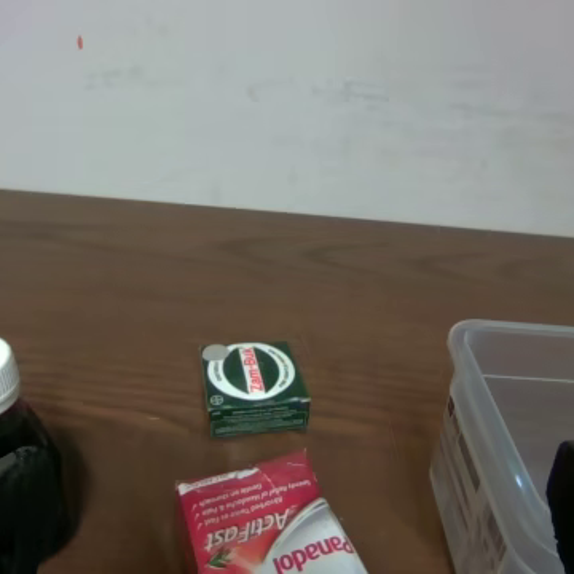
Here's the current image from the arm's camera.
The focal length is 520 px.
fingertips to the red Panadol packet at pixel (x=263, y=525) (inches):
6
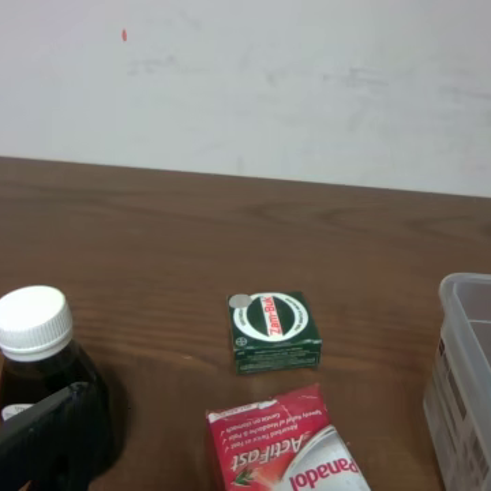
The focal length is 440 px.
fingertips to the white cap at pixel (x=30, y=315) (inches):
6
